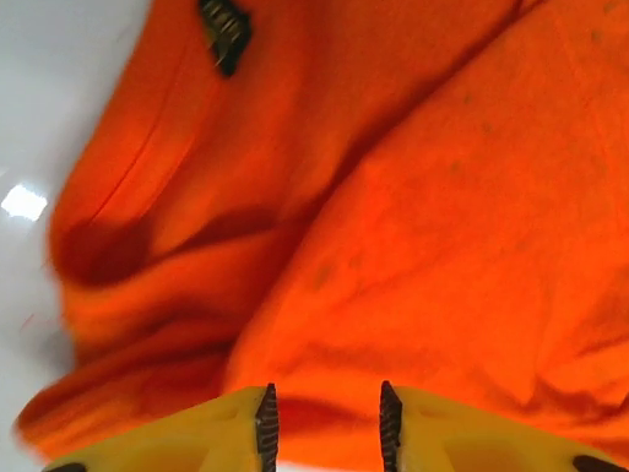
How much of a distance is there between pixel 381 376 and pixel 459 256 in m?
0.05

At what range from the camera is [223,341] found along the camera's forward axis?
0.15m

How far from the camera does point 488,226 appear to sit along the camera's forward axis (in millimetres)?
159

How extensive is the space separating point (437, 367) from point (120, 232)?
119 millimetres

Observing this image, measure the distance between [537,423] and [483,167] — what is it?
120 millimetres

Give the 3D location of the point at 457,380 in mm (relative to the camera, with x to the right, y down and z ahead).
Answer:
(55, 55, 183)

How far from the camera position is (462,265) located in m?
0.16

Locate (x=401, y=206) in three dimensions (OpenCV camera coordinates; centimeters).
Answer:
(2.7, -0.9, 15.0)

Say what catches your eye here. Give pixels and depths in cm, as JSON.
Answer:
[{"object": "small black label", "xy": [224, 26], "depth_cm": 12.0}, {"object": "orange cloth", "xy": [443, 183], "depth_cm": 14.9}]

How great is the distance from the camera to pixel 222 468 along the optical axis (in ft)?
0.20

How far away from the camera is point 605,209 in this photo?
0.17 m

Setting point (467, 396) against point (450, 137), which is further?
point (467, 396)

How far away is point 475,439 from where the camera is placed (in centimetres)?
7.0

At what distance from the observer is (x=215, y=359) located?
0.15 metres

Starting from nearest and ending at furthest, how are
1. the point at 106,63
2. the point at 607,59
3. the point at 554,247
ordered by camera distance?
the point at 106,63 → the point at 607,59 → the point at 554,247

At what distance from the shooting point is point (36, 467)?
0.578 feet

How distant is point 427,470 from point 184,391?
0.10m

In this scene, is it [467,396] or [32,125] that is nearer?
[32,125]
